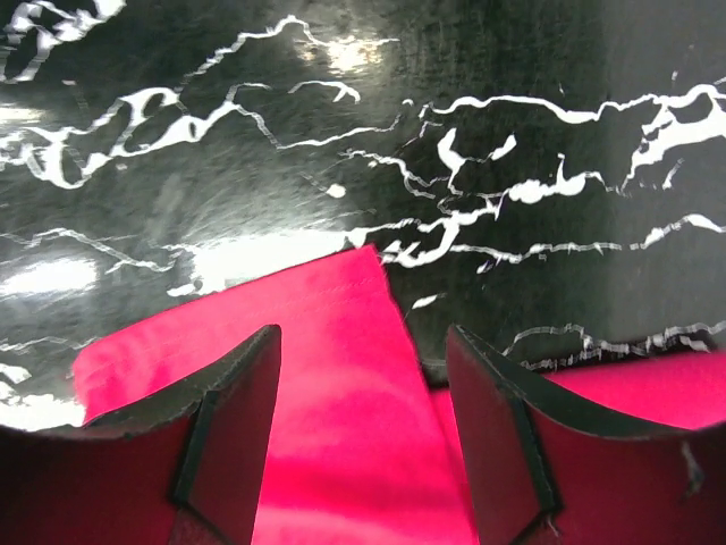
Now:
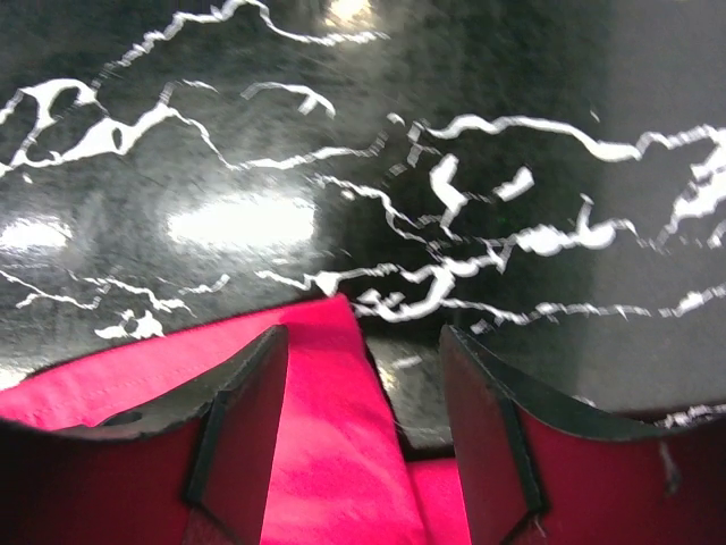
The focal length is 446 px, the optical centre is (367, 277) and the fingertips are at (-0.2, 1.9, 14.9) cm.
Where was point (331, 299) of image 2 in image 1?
[361, 251]
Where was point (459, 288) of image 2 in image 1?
[465, 236]
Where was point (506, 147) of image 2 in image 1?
[494, 118]
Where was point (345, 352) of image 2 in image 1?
[372, 297]
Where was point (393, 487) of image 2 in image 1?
[418, 411]
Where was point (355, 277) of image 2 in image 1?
[377, 231]
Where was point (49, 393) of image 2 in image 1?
[133, 342]
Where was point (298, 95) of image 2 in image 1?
[332, 89]
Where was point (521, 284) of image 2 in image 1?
[514, 229]
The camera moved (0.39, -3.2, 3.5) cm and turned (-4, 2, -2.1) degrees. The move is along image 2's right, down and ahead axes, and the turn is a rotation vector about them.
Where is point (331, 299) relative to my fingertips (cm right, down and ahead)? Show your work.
Same point in image 1: (361, 251)
Lens distortion: small
Without the rotation = (361, 251) rotated by (4, -2, 2.1) degrees = (347, 219)
Parallax in y = 219 - 299 = -80 px
Pixels from centre = 219 - 277 = -58 px
Depth = (focal length * move down - pixels from centre * move ahead) / parallax = (446 * (-3.2) - (-58) * 3.5) / (-80) = (-1427.2 - (-203)) / (-80) = -1224.2 / (-80) = 15.3 cm
Right of the camera = (x - centre x) * depth / focal length = (331 - 367) * 15.3 / 446 = -1.2 cm
Down from the camera = (y - centre y) * depth / focal length = (299 - 277) * 15.3 / 446 = 0.8 cm
Offset = (right, down, depth) - fingertips = (-1.2, 0.8, 15.3) - (-0.2, 1.9, 14.9) = (-1.0, -1.1, 0.4) cm
Would closing now pinch that exact spot? maybe
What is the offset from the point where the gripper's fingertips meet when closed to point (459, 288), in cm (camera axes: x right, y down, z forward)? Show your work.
Same point in image 1: (465, 236)
Lens distortion: small
Without the rotation = (465, 236) rotated by (4, -2, 2.1) degrees = (452, 208)
Parallax in y = 208 - 288 = -80 px
Pixels from centre = 208 - 277 = -69 px
Depth = (focal length * move down - pixels from centre * move ahead) / parallax = (446 * (-3.2) - (-69) * 3.5) / (-80) = (-1427.2 - (-241.5)) / (-80) = -1185.7 / (-80) = 14.8 cm
Right of the camera = (x - centre x) * depth / focal length = (459 - 367) * 14.8 / 446 = 3.1 cm
Down from the camera = (y - centre y) * depth / focal length = (288 - 277) * 14.8 / 446 = 0.4 cm
Offset = (right, down, depth) - fingertips = (3.1, 0.4, 14.8) - (-0.2, 1.9, 14.9) = (3.3, -1.5, -0.1) cm
Would closing now pinch that exact spot? maybe
